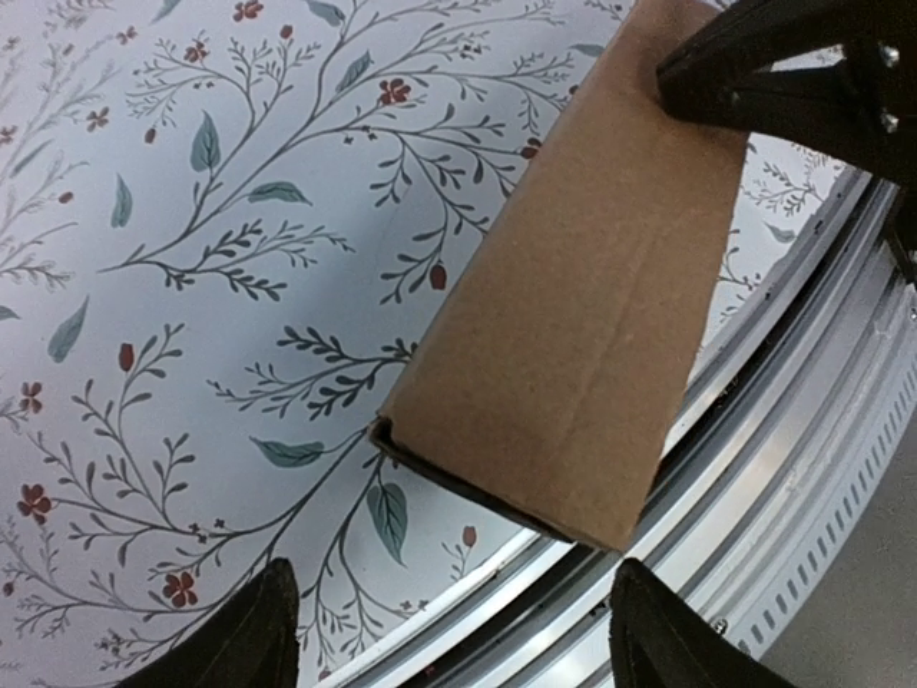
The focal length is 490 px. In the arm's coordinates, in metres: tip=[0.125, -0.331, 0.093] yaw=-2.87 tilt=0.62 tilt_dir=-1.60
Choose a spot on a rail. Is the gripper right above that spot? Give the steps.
Rail: pixel (803, 475)
Spot straight below the gripper: (407, 510)
Gap right in the picture ≈ 0.215 m
Gap up in the picture ≈ -0.004 m
Picture right, in the arm's axes = (cos(yaw), sin(yaw)) = (cos(-2.87), sin(-2.87)) = (-0.963, -0.268)
Picture up, in the arm's axes = (-sin(yaw), cos(yaw)) = (0.268, -0.963)
Move = gap right · picture right + gap up · picture up = 0.215 · (-0.963, -0.268) + (-0.004) · (0.268, -0.963) = (-0.208, -0.054) m
Target = tip + move = (0.125, -0.331) + (-0.208, -0.054) = (-0.083, -0.385) m
Length of the move = √((-0.208)² + (-0.054)²) = 0.215 m
Lined up (within 0.02 m)? 0.215 ≥ 0.02, so no
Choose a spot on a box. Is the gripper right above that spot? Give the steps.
Box: pixel (588, 316)
Spot straight below the gripper: (407, 510)
Gap right in the picture ≈ 0.026 m
Gap up in the picture ≈ 0.057 m
Picture right, in the arm's axes = (cos(yaw), sin(yaw)) = (cos(-2.87), sin(-2.87)) = (-0.963, -0.268)
Picture up, in the arm's axes = (-sin(yaw), cos(yaw)) = (0.268, -0.963)
Move = gap right · picture right + gap up · picture up = 0.026 · (-0.963, -0.268) + 0.057 · (0.268, -0.963) = (-0.010, -0.062) m
Target = tip + move = (0.125, -0.331) + (-0.010, -0.062) = (0.115, -0.393) m
Length of the move = √((-0.010)² + (-0.062)²) = 0.063 m
Lined up (within 0.02 m)? 0.063 ≥ 0.02, so no
